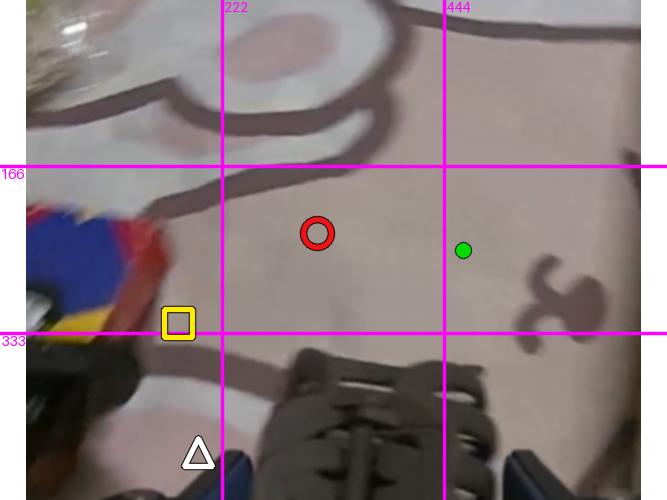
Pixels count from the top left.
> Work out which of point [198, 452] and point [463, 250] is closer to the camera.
Point [198, 452].
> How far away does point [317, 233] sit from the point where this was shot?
23.9 centimeters.
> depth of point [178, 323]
22.6 centimeters.
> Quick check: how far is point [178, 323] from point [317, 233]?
5.5 centimeters.
